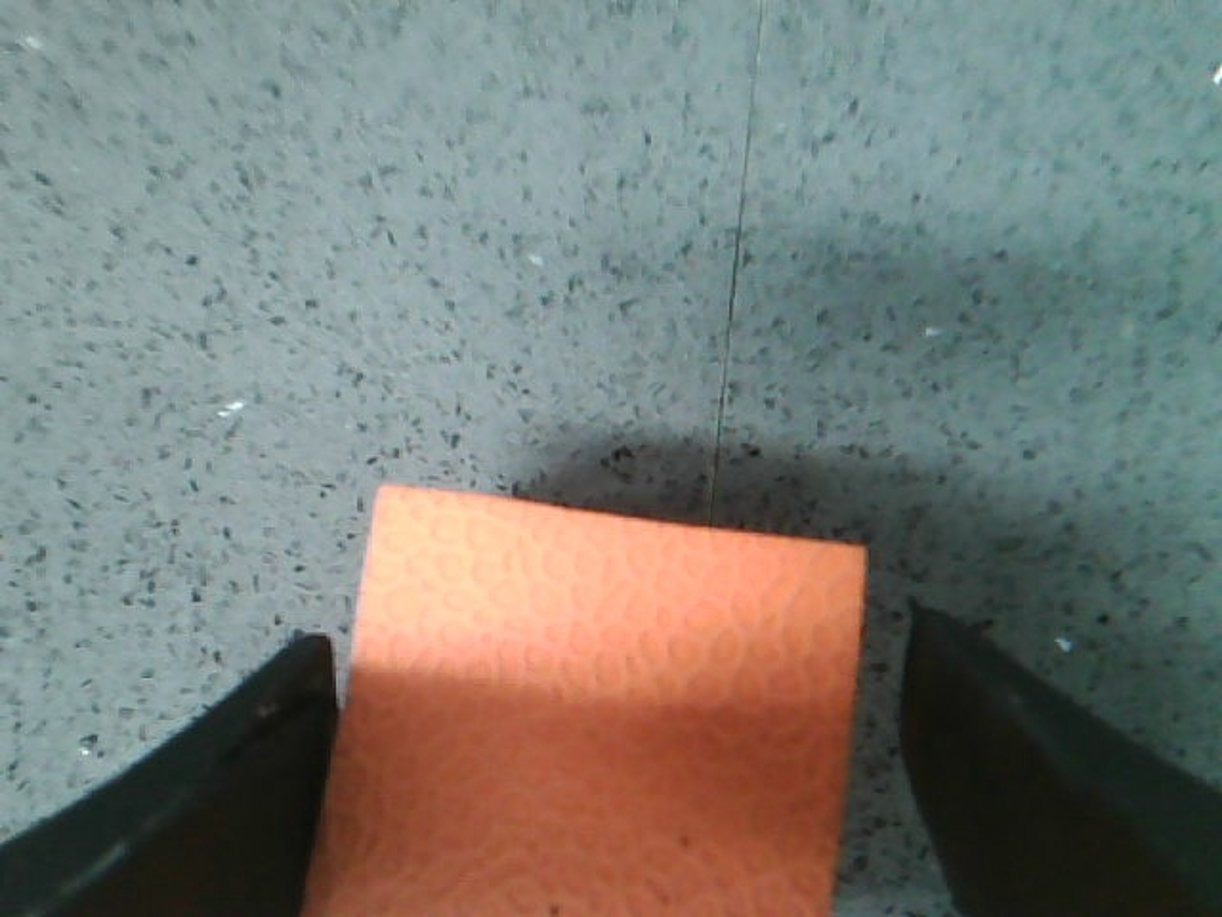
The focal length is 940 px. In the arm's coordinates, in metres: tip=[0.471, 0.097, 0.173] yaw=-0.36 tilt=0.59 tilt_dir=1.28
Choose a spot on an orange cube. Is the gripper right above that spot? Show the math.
Orange cube: pixel (596, 711)
Going straight down, the gripper lands at: (629, 694)
Gap right in the picture ≈ -0.004 m
Gap up in the picture ≈ -0.001 m
Picture right, in the arm's axes = (cos(yaw), sin(yaw)) = (cos(-0.36), sin(-0.36)) = (0.936, -0.352)
Picture up, in the arm's axes = (-sin(yaw), cos(yaw)) = (0.352, 0.936)
Move = gap right · picture right + gap up · picture up = -0.004 · (0.936, -0.352) + (-0.001) · (0.352, 0.936) = (-0.004, 0.000) m
New position = tip + move = (0.471, 0.097) + (-0.004, 0.000) = (0.467, 0.097) m
Length of the move = √((-0.004)² + 0.000²) = 0.004 m
Lined up (within 0.02 m)? 0.004 < 0.02, so yes
